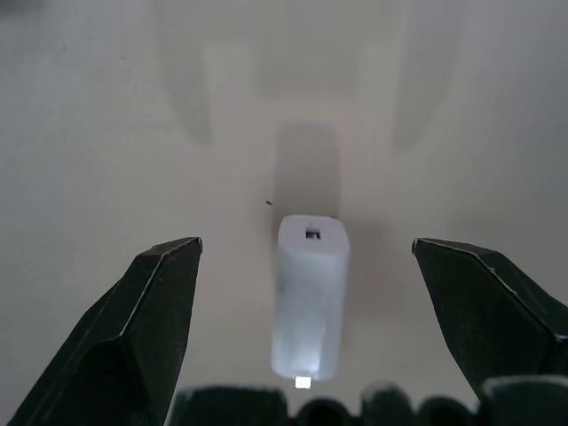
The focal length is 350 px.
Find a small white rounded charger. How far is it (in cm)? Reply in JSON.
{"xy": [311, 297], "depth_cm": 11.2}
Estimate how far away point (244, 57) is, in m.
0.123
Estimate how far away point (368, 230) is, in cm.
14.0
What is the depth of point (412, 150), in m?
0.131
